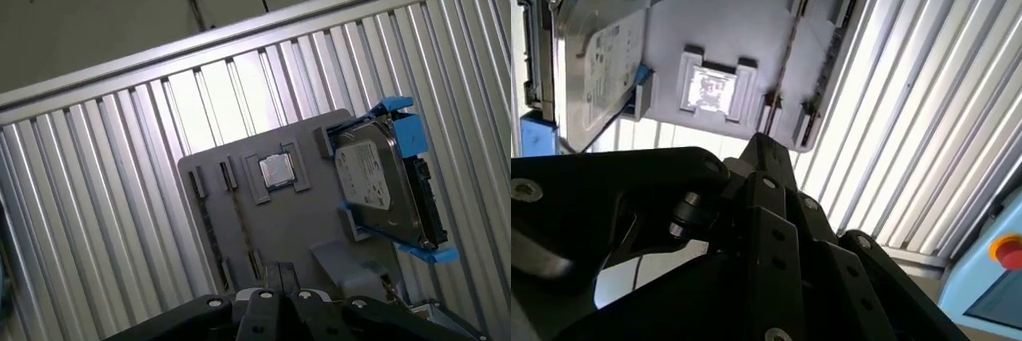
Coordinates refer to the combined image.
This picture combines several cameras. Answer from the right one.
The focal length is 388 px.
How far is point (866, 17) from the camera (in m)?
0.318
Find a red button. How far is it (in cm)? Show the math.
Location: (1013, 254)
Edges: (1003, 235), (1016, 269)
Size in pixels = sqrt((1016 - 1003)^2 + (269 - 235)^2) = 36 px
Physical size ≈ 3.5 cm
Distance = focal length * physical size / size in pixels = 388 * 3.5 / 36 = 37.7 cm
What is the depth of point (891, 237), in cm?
44.3
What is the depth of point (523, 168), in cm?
7.9
